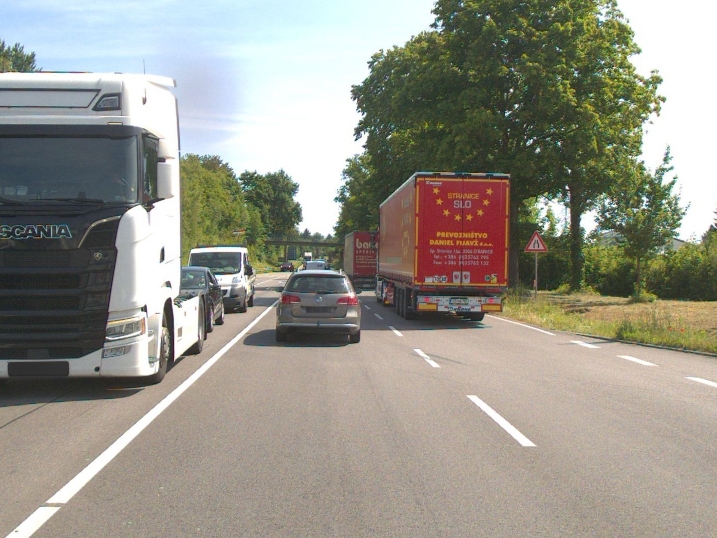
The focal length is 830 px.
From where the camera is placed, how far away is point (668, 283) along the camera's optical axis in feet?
154

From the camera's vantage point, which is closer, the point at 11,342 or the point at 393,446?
the point at 393,446

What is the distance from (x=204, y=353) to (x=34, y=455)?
7.94 meters

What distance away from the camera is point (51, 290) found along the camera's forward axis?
376 inches

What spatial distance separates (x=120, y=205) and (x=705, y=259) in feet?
136

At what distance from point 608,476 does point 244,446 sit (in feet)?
9.78

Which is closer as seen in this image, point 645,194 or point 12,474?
point 12,474

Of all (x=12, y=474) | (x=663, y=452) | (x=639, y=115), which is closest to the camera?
(x=12, y=474)

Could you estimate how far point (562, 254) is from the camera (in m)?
48.1

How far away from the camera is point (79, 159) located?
37.7ft

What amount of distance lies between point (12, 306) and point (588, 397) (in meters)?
6.97

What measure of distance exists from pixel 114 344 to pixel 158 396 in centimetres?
78

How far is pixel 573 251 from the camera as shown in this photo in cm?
4834

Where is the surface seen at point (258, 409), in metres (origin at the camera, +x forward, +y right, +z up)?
(8.92, -1.08, -1.44)

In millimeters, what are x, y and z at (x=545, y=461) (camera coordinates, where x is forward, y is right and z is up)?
(6862, 1543, -1511)

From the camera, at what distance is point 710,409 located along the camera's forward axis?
31.3 ft

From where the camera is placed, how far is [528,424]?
842 centimetres

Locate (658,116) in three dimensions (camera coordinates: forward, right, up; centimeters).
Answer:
(4186, 1509, 729)

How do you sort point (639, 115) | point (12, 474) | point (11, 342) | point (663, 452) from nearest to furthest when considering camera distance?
point (12, 474) < point (663, 452) < point (11, 342) < point (639, 115)

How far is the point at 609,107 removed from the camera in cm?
3940

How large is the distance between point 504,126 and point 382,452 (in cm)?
3175

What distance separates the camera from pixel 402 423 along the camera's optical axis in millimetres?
8344

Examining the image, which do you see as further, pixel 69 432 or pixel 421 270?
pixel 421 270
